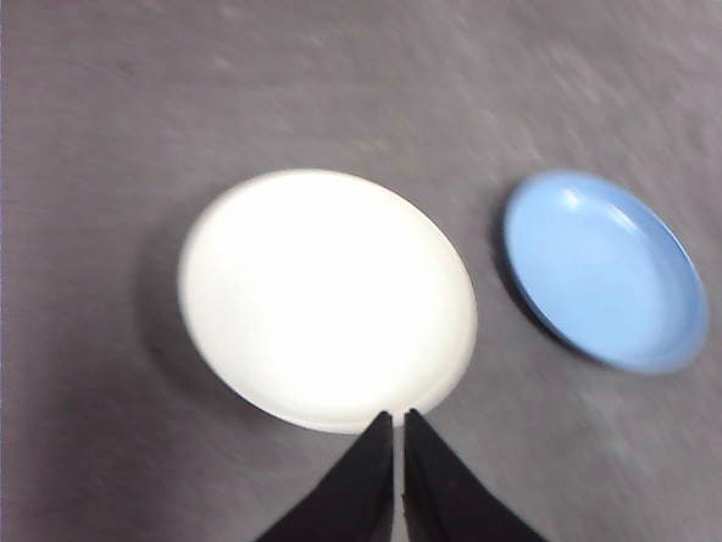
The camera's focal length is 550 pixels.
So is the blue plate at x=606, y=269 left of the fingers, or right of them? right
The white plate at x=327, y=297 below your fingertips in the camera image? no
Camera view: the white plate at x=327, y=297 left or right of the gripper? left
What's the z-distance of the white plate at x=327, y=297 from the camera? 40.1 centimeters
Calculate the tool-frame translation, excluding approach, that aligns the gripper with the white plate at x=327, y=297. left 5.3 centimeters and down 7.2 centimeters
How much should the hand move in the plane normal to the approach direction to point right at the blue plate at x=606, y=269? right 19.1 centimeters and down 8.8 centimeters
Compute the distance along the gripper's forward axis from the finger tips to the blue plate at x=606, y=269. 38.4 centimeters
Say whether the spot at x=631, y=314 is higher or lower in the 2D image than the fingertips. higher
